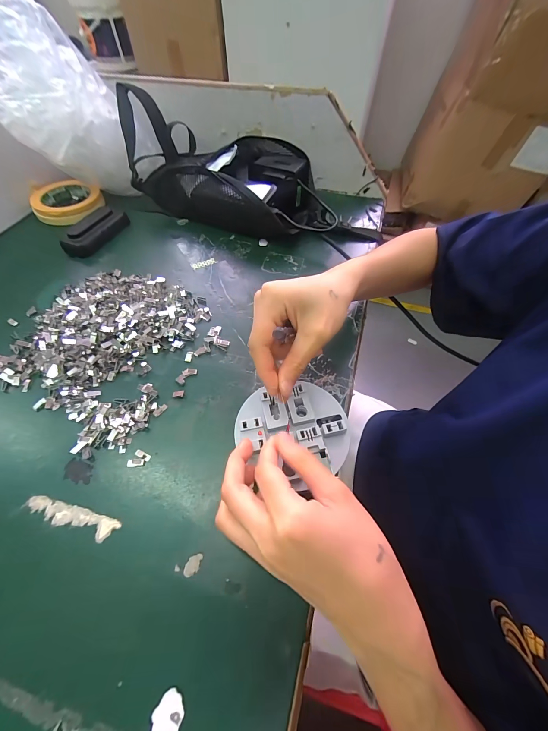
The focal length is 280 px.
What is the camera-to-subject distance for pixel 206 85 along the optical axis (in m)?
0.45

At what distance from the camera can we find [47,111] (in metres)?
0.35

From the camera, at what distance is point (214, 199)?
0.42 metres

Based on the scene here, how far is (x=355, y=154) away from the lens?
1.529 feet

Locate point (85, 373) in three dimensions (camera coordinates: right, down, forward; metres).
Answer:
(-0.199, 0.009, 0.300)

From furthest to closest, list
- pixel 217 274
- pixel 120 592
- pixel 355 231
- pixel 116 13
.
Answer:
pixel 116 13, pixel 355 231, pixel 217 274, pixel 120 592

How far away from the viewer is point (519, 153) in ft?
3.17

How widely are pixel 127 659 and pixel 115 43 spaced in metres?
1.90

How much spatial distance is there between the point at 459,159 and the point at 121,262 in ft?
3.99

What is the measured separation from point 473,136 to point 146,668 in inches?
57.77

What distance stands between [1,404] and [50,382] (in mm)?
50

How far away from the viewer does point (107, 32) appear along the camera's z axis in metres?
1.14

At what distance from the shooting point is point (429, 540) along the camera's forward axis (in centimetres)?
24.6

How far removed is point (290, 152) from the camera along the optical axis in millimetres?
425

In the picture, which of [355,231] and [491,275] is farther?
[355,231]

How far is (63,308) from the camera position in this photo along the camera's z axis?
0.34 m

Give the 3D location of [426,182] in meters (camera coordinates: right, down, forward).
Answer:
(0.589, -0.708, 1.101)

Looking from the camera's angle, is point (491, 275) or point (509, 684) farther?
point (491, 275)

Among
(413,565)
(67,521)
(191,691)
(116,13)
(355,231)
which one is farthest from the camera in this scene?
(116,13)

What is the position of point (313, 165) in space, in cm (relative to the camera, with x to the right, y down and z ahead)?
(6.8, -34.2, 48.4)

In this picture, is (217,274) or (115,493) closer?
(115,493)

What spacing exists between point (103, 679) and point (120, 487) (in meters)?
0.12

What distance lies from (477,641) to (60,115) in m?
0.70
